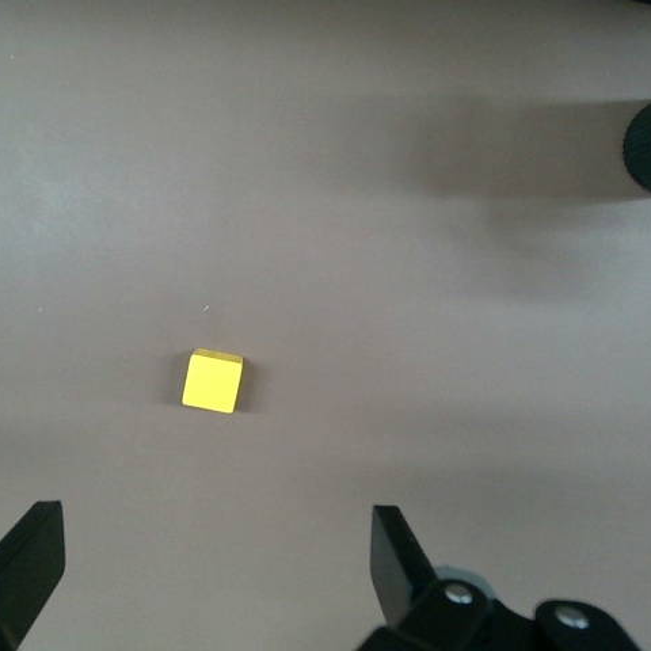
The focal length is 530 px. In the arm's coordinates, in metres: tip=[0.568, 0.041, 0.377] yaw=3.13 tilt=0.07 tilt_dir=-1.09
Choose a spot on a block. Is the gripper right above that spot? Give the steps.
Block: at (213, 380)
Where the gripper would land: (255, 364)
Gap right in the image: about -0.038 m
Gap up in the image: about -0.009 m
Image right, in the arm's axes = (cos(yaw), sin(yaw)) = (cos(3.13), sin(3.13)) = (-1.000, 0.012)
Image up, in the arm's axes = (-sin(yaw), cos(yaw)) = (-0.012, -1.000)
Move = gap right * image right + gap up * image up = -0.038 * (-1.000, 0.012) + (-0.009) * (-0.012, -1.000) = (0.038, 0.009) m
Goal = tip + move = (0.568, 0.041) + (0.038, 0.009) = (0.606, 0.050) m
Distance to move = sqrt(0.038^2 + 0.009^2) = 0.039 m
Lined up (within 0.02 m)? 0.039 >= 0.02, so no
